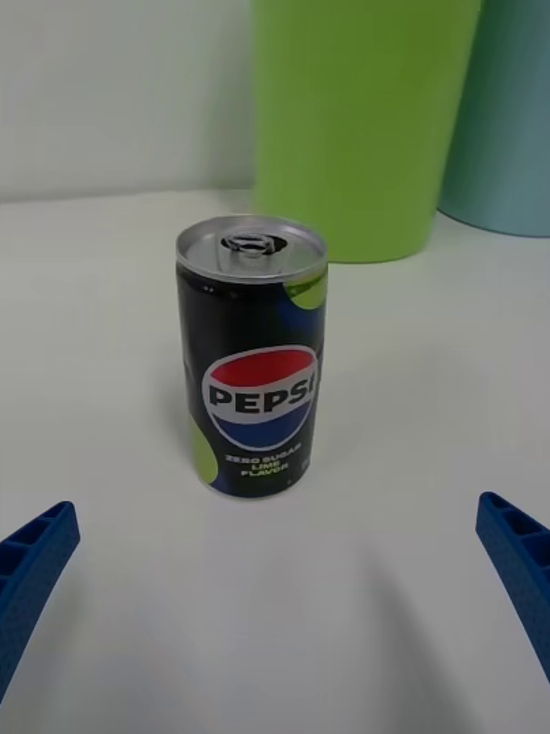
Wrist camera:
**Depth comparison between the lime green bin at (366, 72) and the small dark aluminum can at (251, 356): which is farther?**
The more distant is the lime green bin.

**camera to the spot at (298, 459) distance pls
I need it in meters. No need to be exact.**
The depth is 0.22 meters.

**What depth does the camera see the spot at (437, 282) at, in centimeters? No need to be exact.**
That's 38 centimeters.

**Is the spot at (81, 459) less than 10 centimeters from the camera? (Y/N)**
N

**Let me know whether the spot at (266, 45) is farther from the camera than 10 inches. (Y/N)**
Y

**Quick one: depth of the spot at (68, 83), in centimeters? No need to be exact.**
Close to 45 centimeters.

